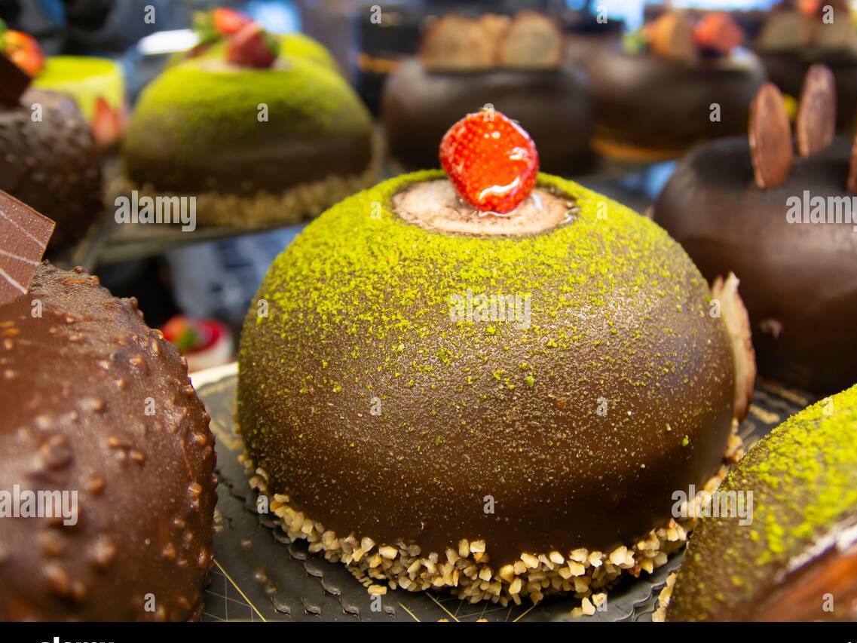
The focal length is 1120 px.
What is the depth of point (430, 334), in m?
0.36
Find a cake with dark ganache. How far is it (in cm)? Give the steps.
Position in the image: (489, 381)
Endpoints: (242, 373), (748, 385)
Size in the image = √((748 - 242)² + (385 - 373)²) = 506 px
True size ≈ 17.0 cm
Distance from the camera = focal length · true size / size in the image = 1120 · 17.0 / 506 = 37.6 cm
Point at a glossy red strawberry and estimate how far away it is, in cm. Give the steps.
Position in the image: (490, 160)
Endpoints: (460, 120), (519, 203)
Size in the image = √((519 - 460)² + (203 - 120)²) = 102 px
True size ≈ 3.7 cm
Distance from the camera = focal length · true size / size in the image = 1120 · 3.7 / 102 = 40.6 cm
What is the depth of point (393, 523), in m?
0.37
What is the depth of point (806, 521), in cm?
30.2
